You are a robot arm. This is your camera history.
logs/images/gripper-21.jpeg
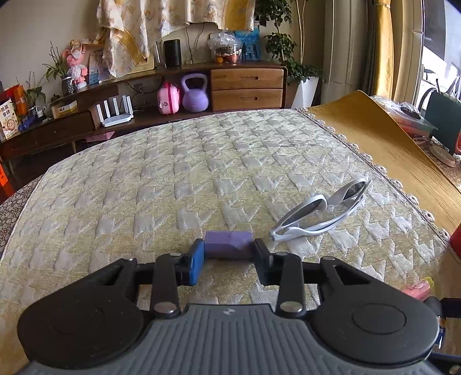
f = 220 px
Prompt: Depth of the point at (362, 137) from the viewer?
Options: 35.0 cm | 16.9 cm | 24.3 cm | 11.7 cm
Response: 35.0 cm

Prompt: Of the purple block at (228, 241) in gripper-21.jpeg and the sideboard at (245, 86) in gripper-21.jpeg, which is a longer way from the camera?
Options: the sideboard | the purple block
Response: the sideboard

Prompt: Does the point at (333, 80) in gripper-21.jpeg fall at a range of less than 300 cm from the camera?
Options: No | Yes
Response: Yes

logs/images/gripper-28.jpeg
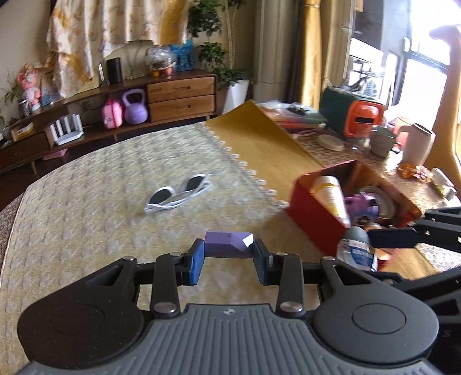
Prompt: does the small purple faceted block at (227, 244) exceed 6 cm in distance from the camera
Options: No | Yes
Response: Yes

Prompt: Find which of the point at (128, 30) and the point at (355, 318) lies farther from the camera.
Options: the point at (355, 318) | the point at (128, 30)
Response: the point at (128, 30)

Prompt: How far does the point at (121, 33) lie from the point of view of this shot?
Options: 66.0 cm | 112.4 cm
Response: 112.4 cm

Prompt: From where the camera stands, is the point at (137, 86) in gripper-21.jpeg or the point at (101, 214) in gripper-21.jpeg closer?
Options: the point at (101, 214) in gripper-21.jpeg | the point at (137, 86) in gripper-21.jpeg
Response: the point at (101, 214) in gripper-21.jpeg

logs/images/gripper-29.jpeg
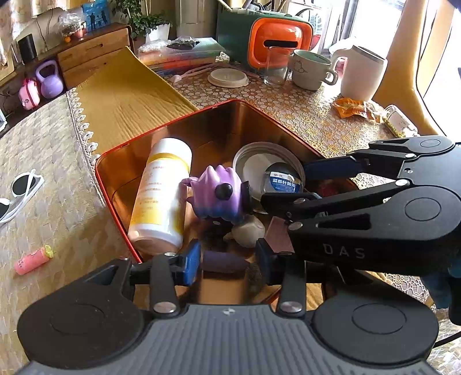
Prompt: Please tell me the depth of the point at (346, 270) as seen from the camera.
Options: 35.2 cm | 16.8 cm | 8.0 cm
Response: 8.0 cm

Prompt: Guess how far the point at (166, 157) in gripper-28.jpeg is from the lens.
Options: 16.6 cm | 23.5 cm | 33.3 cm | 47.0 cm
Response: 47.0 cm

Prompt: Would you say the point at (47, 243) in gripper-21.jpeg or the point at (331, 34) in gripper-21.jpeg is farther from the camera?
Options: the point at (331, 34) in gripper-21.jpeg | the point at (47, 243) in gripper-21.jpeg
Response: the point at (331, 34) in gripper-21.jpeg

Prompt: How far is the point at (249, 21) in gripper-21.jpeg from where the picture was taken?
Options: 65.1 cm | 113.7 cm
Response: 113.7 cm

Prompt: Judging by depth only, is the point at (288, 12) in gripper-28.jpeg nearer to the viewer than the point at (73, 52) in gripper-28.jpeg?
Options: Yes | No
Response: No

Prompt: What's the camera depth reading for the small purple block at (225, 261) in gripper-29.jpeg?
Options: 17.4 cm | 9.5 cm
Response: 17.4 cm

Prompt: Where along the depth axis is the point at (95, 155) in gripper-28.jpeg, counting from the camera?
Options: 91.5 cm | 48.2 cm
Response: 48.2 cm

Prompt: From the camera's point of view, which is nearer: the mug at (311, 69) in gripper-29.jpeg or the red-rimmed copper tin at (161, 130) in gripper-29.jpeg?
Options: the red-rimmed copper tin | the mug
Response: the red-rimmed copper tin

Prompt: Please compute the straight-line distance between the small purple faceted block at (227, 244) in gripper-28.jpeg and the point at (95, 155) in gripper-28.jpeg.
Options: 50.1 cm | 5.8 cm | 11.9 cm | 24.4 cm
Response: 50.1 cm

